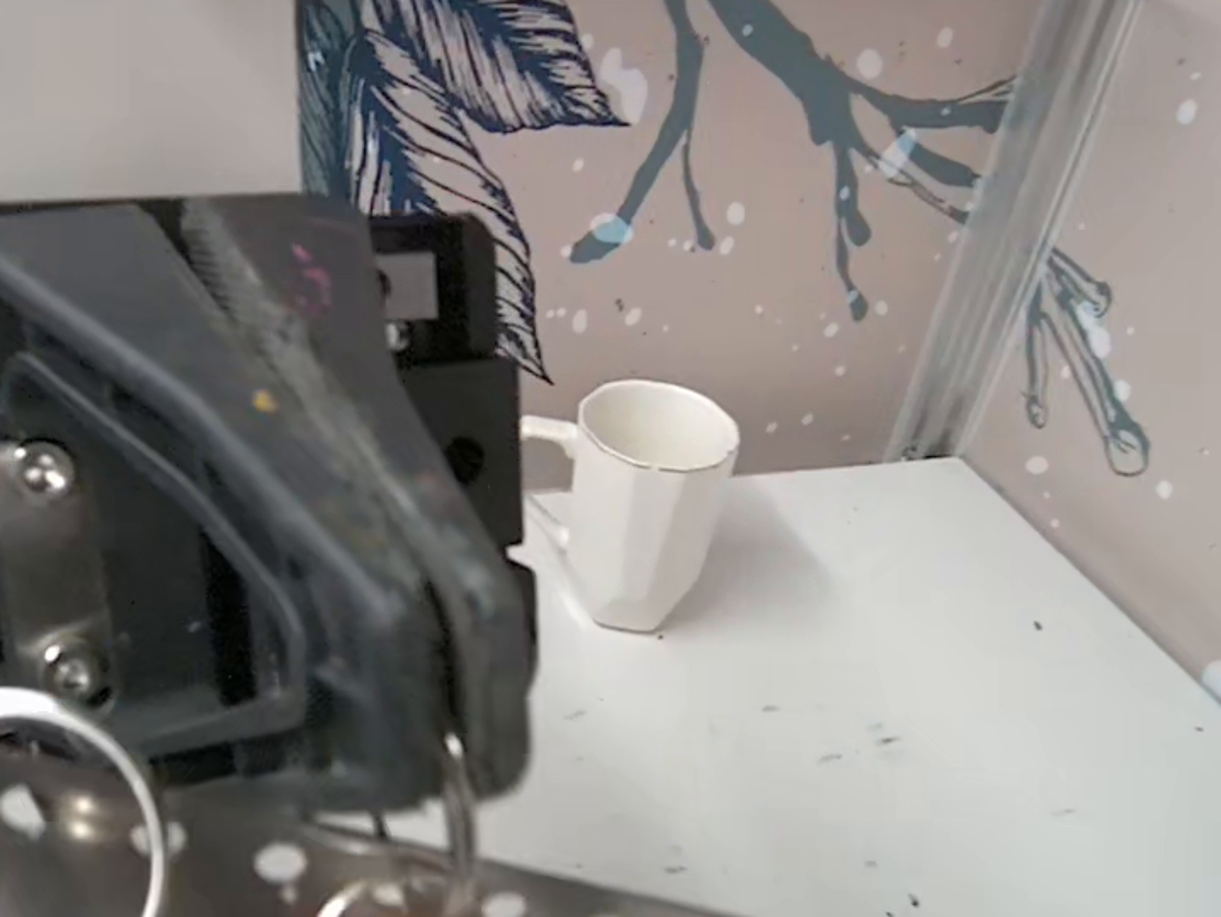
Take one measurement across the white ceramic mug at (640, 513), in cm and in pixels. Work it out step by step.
Real size ≈ 12.6 cm
Edge pixels: (623, 382), (655, 626)
Size in pixels = √((655 − 623)² + (626 − 382)²) = 246 px
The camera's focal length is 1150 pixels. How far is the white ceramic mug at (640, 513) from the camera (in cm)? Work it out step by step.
Distance from the camera = focal length × real size ÷ size in pixels = 1150 × 12.6 ÷ 246 = 58.9 cm
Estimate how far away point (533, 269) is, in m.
0.729
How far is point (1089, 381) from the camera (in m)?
0.770
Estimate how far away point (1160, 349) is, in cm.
71.8
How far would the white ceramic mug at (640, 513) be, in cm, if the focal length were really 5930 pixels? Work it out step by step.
Distance from the camera = focal length × real size ÷ size in pixels = 5930 × 12.6 ÷ 246 = 303.7 cm
